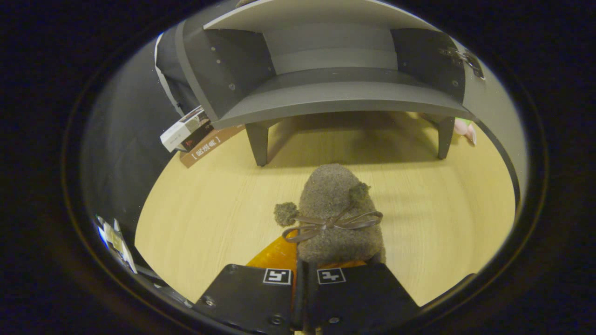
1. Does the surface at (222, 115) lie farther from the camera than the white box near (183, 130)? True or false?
false
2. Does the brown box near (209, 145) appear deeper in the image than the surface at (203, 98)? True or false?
true
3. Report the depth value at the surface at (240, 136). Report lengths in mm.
175 mm or so.
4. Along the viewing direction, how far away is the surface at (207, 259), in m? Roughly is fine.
Looks like 0.08 m.
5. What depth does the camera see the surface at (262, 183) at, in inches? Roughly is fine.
5 in, roughly.
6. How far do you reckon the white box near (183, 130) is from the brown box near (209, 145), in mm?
approx 43 mm
